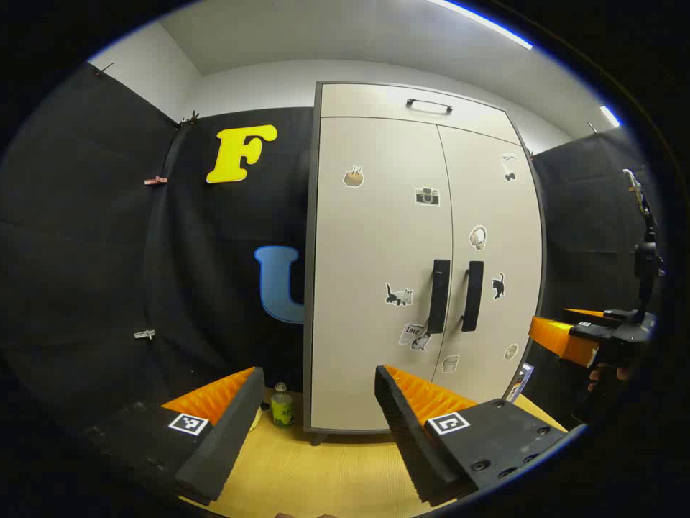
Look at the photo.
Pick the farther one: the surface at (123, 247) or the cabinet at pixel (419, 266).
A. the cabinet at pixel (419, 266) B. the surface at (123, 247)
B
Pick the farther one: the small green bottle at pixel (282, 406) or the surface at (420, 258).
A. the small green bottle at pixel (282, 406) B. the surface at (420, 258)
A
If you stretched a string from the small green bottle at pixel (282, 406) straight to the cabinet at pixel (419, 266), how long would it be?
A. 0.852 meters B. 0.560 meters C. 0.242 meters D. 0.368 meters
B
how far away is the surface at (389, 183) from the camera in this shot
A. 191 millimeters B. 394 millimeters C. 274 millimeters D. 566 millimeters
B
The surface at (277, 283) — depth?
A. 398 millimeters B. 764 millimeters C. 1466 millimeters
B
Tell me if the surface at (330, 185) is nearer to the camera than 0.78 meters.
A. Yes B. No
A
